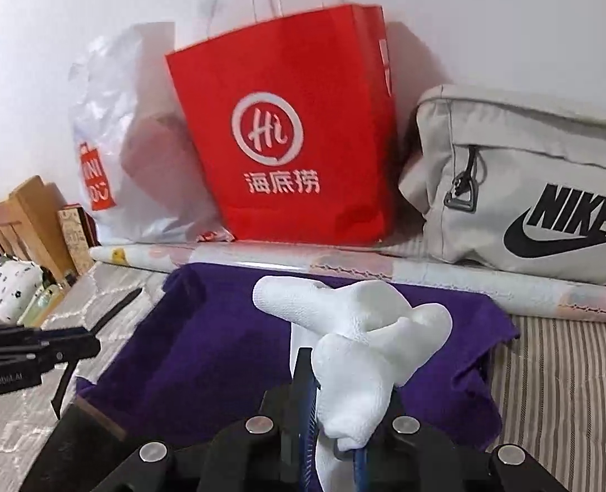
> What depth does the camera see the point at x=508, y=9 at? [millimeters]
269
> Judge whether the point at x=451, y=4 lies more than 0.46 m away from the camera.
nope
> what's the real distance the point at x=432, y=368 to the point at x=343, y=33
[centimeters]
30.8
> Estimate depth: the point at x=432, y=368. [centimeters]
25.7
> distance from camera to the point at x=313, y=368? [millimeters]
94
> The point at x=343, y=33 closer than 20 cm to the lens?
nope
